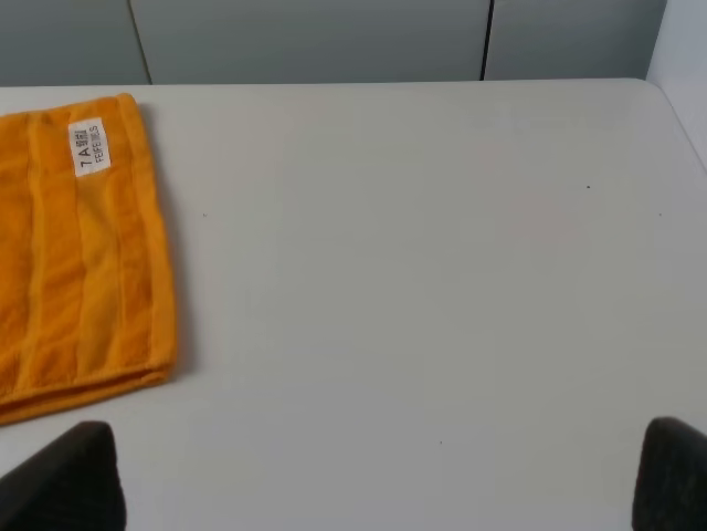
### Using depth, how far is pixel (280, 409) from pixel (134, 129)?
29.0 centimeters.

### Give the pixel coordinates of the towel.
(77, 254)

